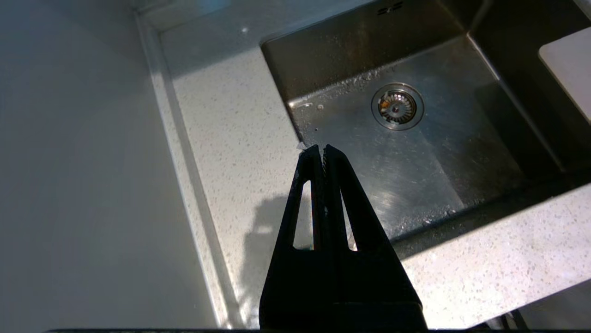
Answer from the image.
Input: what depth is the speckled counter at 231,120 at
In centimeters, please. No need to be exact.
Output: 44 centimeters or so.
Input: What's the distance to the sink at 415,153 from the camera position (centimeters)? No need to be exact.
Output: Somewhere near 65 centimeters.
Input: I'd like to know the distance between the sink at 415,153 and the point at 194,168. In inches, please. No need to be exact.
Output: Best guess: 18 inches.
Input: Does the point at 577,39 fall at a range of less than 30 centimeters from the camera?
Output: No.
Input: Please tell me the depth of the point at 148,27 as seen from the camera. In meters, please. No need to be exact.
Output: It's roughly 0.48 meters from the lens.
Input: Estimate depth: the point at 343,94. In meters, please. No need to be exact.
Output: The depth is 0.70 meters.
